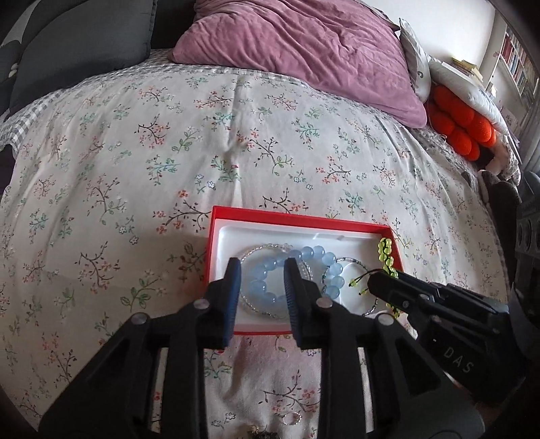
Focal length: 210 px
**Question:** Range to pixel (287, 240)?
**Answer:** 17.2 cm

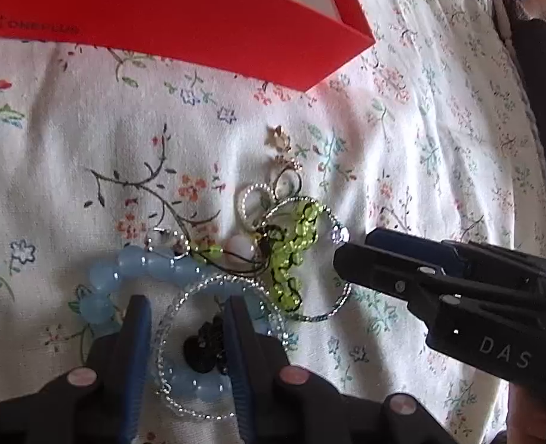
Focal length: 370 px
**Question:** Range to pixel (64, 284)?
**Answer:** 10.7 cm

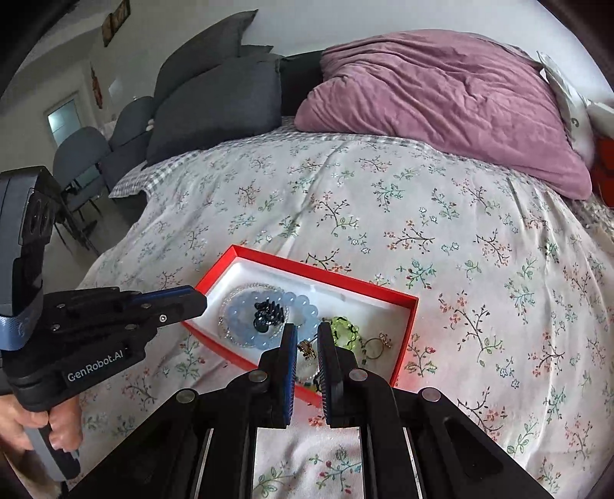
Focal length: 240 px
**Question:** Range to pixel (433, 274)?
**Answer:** 22.3 cm

